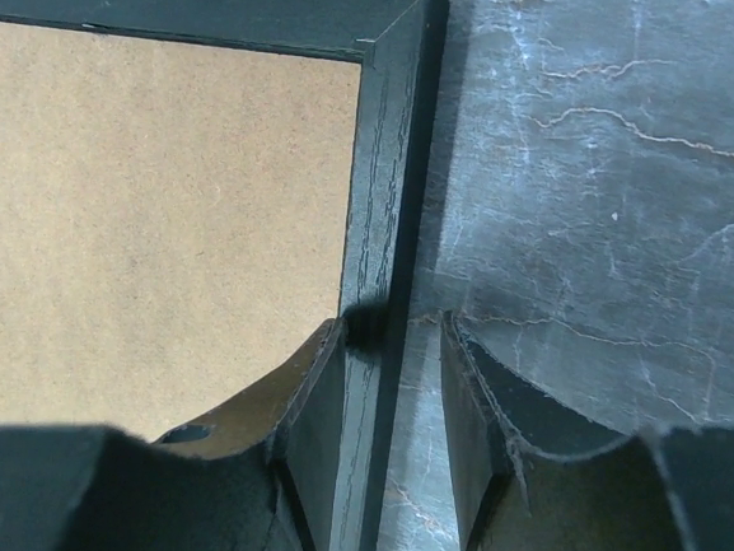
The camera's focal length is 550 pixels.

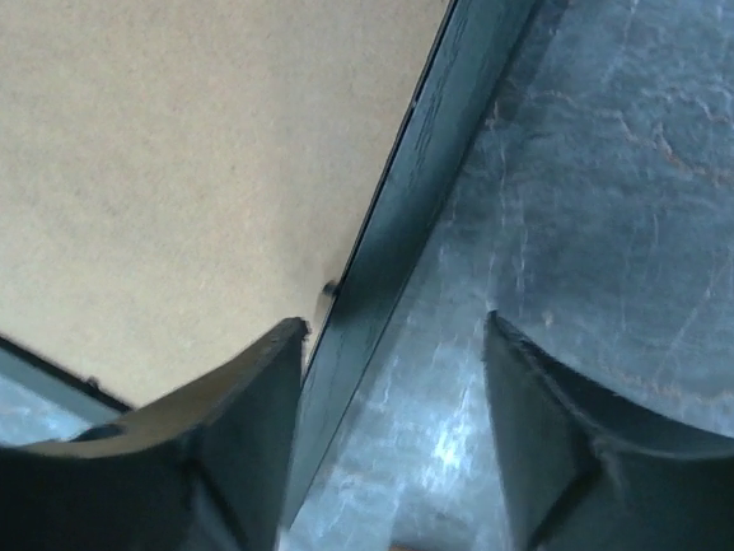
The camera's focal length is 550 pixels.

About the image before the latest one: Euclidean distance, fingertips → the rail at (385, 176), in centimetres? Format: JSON {"result_cm": 4.1}
